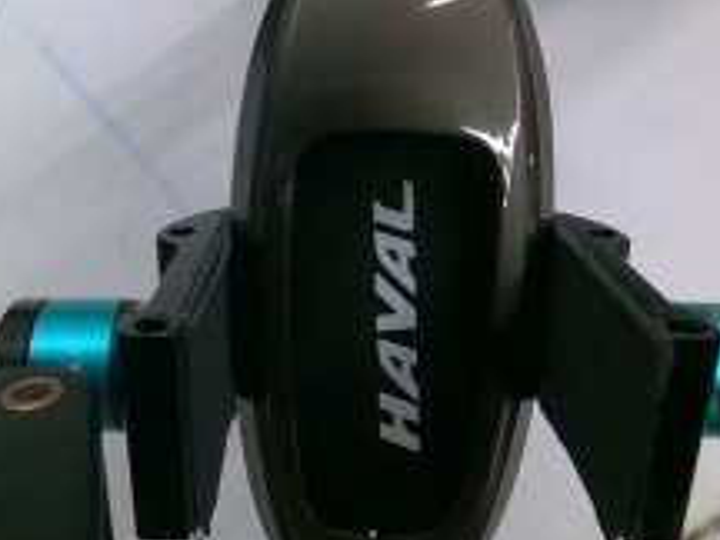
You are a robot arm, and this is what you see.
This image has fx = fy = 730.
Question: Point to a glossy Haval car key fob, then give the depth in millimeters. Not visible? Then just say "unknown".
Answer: 391,285, 82 mm

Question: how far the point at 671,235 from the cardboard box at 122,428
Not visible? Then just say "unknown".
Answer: unknown

